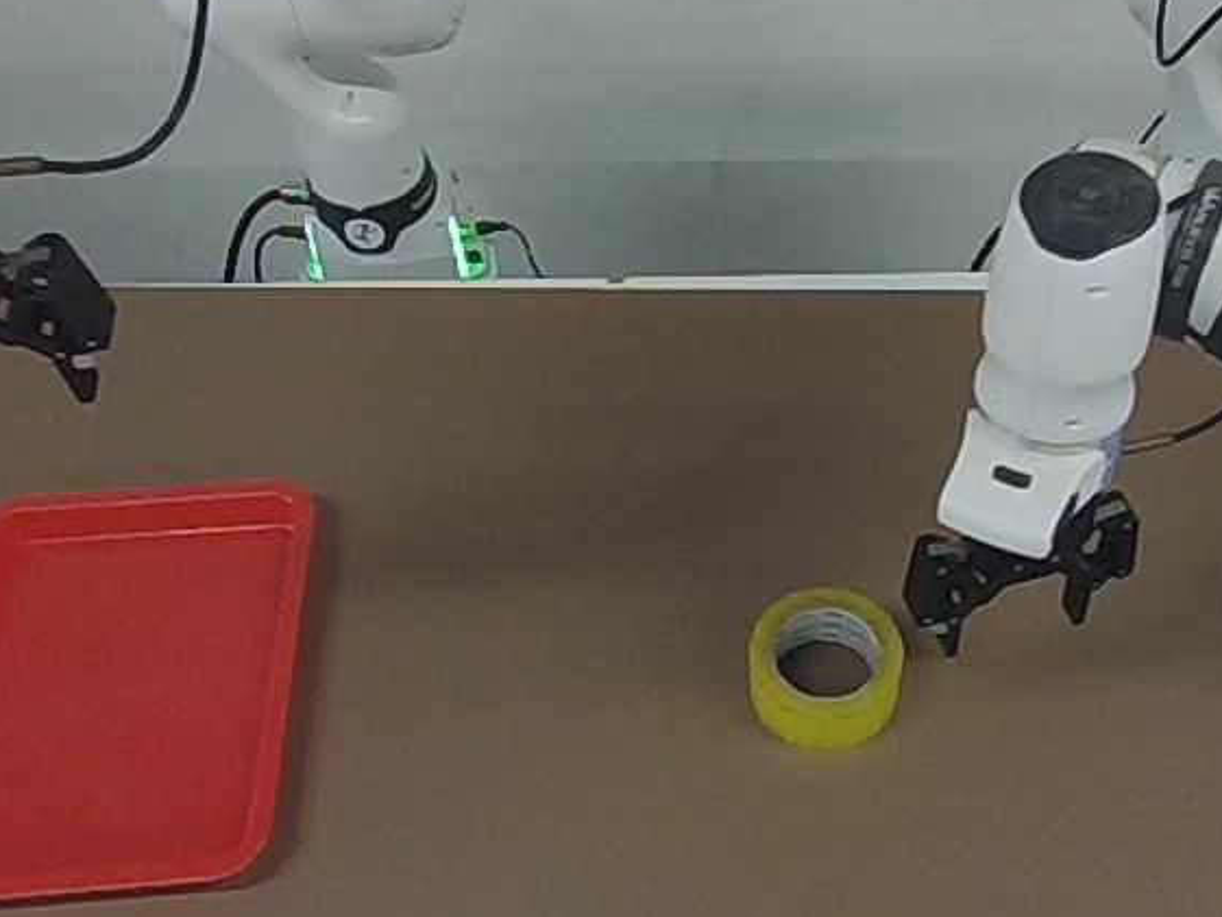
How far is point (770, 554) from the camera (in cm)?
107.0
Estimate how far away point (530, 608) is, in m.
1.04
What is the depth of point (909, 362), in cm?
120.2
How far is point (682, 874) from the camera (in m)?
0.91
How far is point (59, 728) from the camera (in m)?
0.96
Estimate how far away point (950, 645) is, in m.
0.88
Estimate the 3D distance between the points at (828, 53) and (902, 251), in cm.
36.5
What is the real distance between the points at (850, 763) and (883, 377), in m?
0.38
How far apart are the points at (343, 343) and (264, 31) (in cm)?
26.3
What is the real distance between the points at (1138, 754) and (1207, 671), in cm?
9.7
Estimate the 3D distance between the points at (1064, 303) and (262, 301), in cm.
84.5
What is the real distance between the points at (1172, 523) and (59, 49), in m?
1.51
